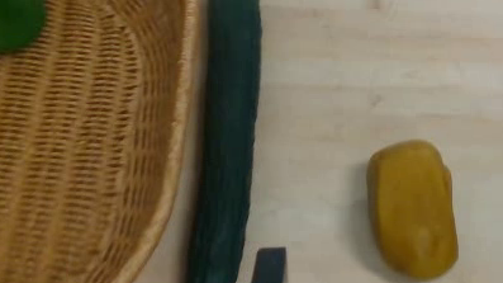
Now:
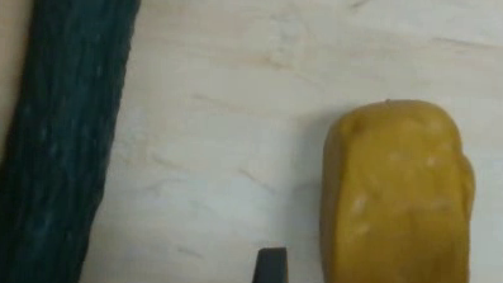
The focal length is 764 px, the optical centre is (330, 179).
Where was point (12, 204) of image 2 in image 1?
[207, 216]
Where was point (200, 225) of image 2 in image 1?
[302, 229]
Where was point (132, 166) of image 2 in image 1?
[260, 201]
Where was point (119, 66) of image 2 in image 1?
[251, 144]
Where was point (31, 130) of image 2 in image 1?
[212, 178]
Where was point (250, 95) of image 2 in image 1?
[320, 157]
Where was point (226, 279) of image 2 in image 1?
[320, 256]
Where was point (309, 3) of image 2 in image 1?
[347, 105]
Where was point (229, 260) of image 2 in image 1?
[320, 246]
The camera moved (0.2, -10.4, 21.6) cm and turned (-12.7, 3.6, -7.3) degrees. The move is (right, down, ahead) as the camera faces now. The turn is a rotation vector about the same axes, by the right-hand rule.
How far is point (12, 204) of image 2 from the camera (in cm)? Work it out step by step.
Same point in image 1: (207, 216)
Lens distortion: small
With the camera's turn undone = (207, 216) rotated by (12.7, -3.6, 7.3) degrees = (162, 25)
Disparity in y = 25 - 204 = -179 px
Pixels from centre = 25 - 179 = -154 px
Depth = (focal length × move down - pixels from centre × move ahead) / disparity = (764 × (-10.4) - (-154) × 21.6) / (-179) = (-7945.6 - (-3326.4)) / (-179) = -4619.2 / (-179) = 25.8 cm
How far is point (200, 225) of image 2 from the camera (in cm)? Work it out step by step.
Same point in image 1: (302, 229)
Lens distortion: small
With the camera's turn undone = (302, 229) rotated by (12.7, -3.6, 7.3) degrees = (258, 52)
Disparity in y = 52 - 225 = -173 px
Pixels from centre = 52 - 179 = -127 px
Depth = (focal length × move down - pixels from centre × move ahead) / disparity = (764 × (-10.4) - (-127) × 21.6) / (-173) = (-7945.6 - (-2743.2)) / (-173) = -5202.4 / (-173) = 30.1 cm
